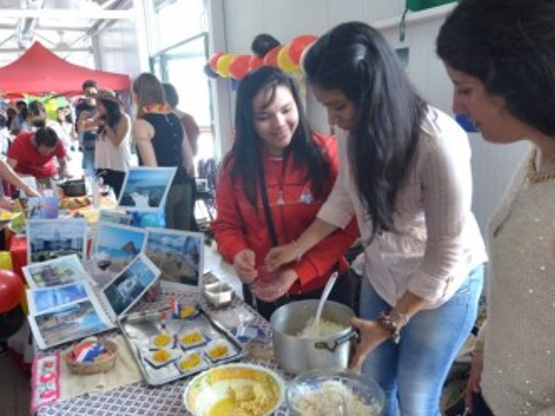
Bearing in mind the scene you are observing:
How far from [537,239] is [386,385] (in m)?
0.94

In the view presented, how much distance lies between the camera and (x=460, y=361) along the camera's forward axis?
7.56 feet

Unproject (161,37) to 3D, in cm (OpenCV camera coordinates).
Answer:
(-213, -312, 839)

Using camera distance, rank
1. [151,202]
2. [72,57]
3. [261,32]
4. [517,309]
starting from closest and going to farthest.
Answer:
[517,309] < [151,202] < [261,32] < [72,57]

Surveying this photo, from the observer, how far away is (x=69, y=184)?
3.57 m

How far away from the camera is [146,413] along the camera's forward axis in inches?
41.5

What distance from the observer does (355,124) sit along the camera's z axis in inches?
48.0

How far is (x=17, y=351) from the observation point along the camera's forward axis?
8.84 feet

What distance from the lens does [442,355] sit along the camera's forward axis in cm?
136

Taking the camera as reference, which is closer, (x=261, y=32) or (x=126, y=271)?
(x=126, y=271)

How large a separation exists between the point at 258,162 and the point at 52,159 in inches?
145

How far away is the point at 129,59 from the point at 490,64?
1123 centimetres

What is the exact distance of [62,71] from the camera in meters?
7.22

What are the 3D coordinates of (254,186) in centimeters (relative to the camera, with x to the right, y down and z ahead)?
(-8, -8, 158)

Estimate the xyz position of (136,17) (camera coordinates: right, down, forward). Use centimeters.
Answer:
(-265, -356, 854)

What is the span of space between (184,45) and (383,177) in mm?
6998

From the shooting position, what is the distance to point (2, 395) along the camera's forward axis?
8.25 ft

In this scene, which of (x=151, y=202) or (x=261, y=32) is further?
(x=261, y=32)

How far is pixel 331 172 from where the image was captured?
1.65 m

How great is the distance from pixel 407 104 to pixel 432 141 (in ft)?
0.37

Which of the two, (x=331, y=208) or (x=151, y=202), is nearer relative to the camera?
(x=331, y=208)

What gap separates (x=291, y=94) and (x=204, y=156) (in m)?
6.38

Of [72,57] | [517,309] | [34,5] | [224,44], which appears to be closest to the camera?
[517,309]
